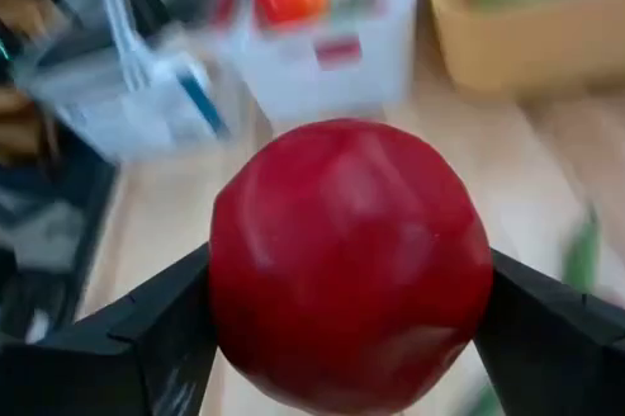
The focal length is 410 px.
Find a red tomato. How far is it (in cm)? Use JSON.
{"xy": [350, 269], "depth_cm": 7.2}
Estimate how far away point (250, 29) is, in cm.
35.4
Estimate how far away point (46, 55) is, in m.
0.338
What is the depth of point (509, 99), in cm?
29.0
